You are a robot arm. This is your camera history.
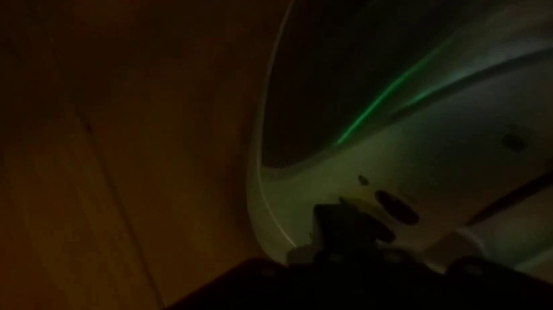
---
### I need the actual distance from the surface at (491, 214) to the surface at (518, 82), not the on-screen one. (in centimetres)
5.6 cm

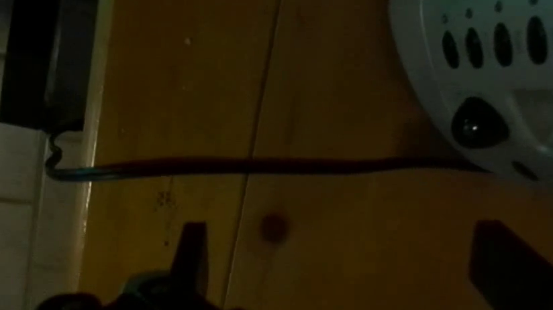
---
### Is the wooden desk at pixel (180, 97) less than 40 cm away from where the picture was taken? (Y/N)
Y

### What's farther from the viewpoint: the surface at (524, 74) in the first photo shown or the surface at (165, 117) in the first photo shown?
the surface at (165, 117) in the first photo shown

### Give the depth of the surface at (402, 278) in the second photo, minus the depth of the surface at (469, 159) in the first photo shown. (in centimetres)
15.7 cm

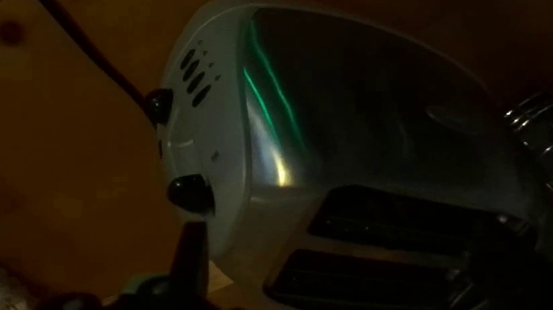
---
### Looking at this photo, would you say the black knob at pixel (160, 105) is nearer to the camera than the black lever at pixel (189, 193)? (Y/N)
N

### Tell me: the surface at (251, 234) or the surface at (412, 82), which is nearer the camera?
the surface at (251, 234)

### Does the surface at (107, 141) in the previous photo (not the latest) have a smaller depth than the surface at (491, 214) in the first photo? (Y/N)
N

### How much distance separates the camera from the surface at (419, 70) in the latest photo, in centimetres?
33.8 cm

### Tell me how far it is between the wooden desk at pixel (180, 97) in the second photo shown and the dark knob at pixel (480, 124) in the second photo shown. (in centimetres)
14.2 cm

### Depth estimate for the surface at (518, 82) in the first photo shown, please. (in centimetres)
13.1 cm

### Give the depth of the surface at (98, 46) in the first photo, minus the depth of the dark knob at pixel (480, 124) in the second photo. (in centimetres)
6.5 cm

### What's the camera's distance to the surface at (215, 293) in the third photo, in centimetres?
49.0 cm

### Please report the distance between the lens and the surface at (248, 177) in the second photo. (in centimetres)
26.6 cm

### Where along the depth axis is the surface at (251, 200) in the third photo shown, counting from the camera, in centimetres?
24.6 cm

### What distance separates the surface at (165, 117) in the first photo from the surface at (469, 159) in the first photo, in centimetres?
17.7 cm

